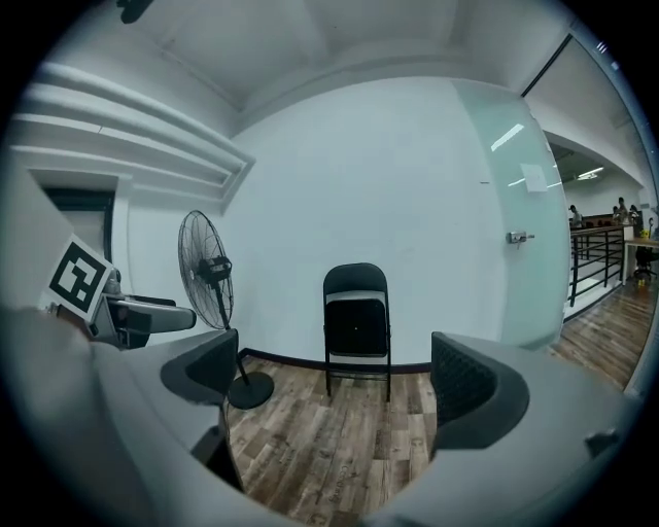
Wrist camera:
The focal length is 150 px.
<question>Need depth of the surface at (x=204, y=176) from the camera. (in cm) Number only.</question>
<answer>117.7</answer>
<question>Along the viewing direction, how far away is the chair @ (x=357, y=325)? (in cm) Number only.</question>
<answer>99.2</answer>
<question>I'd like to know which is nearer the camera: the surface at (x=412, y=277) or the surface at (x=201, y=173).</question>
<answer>surface at (x=412, y=277)</answer>
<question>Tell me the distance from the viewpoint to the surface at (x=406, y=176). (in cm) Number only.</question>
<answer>92.0</answer>
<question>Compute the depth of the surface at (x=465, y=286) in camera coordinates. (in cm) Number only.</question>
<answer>86.8</answer>
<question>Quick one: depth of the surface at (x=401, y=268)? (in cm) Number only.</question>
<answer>99.5</answer>
